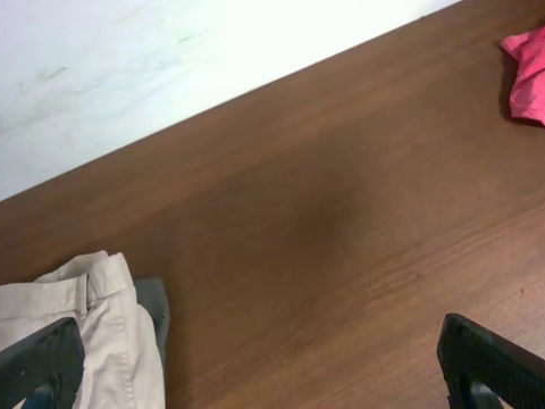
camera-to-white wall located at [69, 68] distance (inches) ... 18.9
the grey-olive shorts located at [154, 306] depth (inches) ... 18.4
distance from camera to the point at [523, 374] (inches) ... 2.6
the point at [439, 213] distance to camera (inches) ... 20.8
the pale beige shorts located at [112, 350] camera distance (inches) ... 15.1
